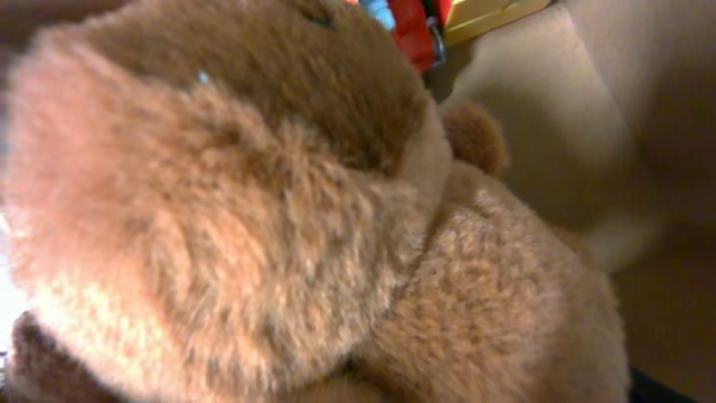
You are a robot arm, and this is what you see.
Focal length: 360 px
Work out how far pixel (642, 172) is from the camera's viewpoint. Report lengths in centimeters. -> 16.3 cm.
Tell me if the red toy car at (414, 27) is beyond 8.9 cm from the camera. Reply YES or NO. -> YES.
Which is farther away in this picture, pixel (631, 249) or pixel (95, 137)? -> Pixel (631, 249).
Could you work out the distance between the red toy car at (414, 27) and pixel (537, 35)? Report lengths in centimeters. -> 7.1 cm.
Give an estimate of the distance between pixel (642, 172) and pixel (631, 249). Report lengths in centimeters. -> 3.5 cm.
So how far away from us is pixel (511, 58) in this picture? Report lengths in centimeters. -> 16.4 cm.
